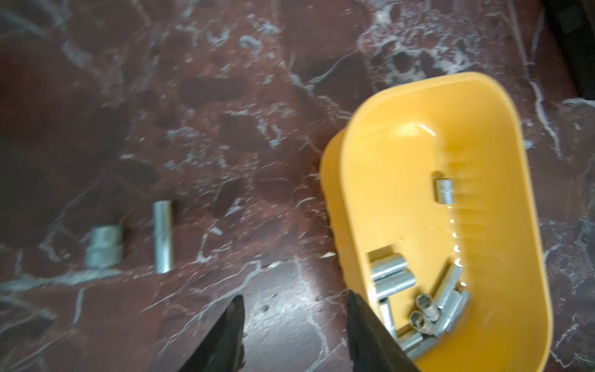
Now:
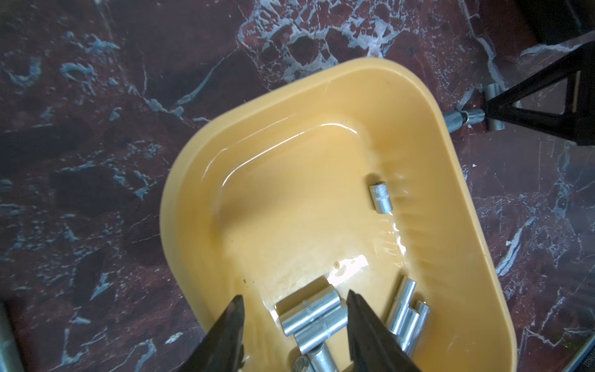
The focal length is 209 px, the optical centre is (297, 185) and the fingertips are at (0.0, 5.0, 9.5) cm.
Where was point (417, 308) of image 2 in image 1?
[461, 292]
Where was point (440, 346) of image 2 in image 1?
[477, 328]
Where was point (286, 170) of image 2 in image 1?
[373, 153]
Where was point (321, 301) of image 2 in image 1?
[393, 263]
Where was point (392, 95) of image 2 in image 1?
[479, 106]
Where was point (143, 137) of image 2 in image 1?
[283, 101]
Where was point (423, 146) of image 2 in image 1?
[496, 151]
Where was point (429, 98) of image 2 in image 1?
[513, 112]
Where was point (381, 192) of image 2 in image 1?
[445, 186]
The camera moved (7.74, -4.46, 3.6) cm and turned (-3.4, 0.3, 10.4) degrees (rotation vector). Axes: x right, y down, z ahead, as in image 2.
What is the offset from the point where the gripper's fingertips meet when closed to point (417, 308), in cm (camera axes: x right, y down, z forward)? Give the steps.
Match in image 1: (461, 292)
Lens distortion: small
Without the rotation = (461, 292) rotated by (3.4, -0.3, -10.4) degrees = (470, 246)
Parallax in y = 246 − 308 = -62 px
Pixels from centre = 246 − 185 = 61 px
Depth = (focal length × move down − pixels from centre × move ahead) / parallax = (209 × (-4.46) − 61 × 3.6) / (-62) = (-932.14 − 219.6) / (-62) = -1151.74 / (-62) = 18.6 cm
Right of the camera ≈ 10.8 cm
Down from the camera ≈ 10.4 cm
From the fingertips = (right, down, depth) − fingertips = (10.8, 10.4, 18.6) − (0.0, 5.0, 9.5) = (10.8, 5.4, 9.1) cm
Is that point where the fingertips would close? no
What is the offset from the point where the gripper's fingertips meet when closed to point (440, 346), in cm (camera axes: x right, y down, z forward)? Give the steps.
Match in image 1: (477, 328)
Lens distortion: small
Without the rotation = (477, 328) rotated by (3.4, -0.3, -10.4) degrees = (490, 277)
Parallax in y = 277 − 346 = -69 px
Pixels from centre = 277 − 185 = 92 px
Depth = (focal length × move down − pixels from centre × move ahead) / parallax = (209 × (-4.46) − 92 × 3.6) / (-69) = (-932.14 − 331.2) / (-69) = -1263.34 / (-69) = 18.3 cm
Right of the camera ≈ 12.6 cm
Down from the camera ≈ 13.3 cm
From the fingertips = (right, down, depth) − fingertips = (12.6, 13.3, 18.3) − (0.0, 5.0, 9.5) = (12.6, 8.3, 8.8) cm
Is that point where the fingertips would close? no
